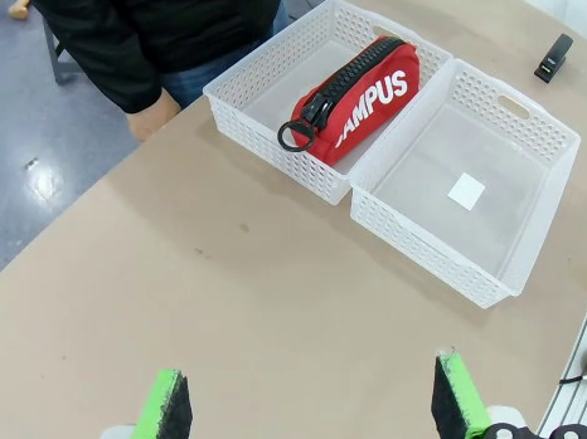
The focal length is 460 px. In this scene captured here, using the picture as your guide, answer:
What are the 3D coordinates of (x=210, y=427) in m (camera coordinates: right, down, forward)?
(-0.079, 0.202, 0.406)

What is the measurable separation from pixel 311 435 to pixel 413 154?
373 mm

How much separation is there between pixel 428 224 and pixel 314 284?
0.160m

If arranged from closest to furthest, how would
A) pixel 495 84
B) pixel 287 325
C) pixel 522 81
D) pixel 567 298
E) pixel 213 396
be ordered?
pixel 213 396 < pixel 287 325 < pixel 567 298 < pixel 495 84 < pixel 522 81

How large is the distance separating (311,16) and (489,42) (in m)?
0.354

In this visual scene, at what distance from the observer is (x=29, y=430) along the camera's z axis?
0.381 metres

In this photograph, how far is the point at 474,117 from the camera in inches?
24.70

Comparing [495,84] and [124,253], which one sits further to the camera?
[495,84]

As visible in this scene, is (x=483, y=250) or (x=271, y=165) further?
(x=271, y=165)

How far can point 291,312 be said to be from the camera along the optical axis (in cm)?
47.2

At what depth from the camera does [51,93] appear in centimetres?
183.1

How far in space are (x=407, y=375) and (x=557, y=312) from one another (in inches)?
8.44

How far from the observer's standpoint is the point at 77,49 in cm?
52.2

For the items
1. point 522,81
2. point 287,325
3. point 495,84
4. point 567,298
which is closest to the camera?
point 287,325

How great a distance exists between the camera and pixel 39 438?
1.244 ft

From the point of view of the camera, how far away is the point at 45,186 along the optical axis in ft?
5.189

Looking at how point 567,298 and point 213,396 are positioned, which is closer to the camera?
point 213,396

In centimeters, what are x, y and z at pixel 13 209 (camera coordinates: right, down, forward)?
(-107.8, -4.2, 152.4)

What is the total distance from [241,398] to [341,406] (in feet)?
0.329

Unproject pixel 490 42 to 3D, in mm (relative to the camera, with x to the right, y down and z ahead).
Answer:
(364, -326, 740)

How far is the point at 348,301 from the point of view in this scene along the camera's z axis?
48.2 cm

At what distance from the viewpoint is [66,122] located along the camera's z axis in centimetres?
174.8

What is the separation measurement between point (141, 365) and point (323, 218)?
0.860ft
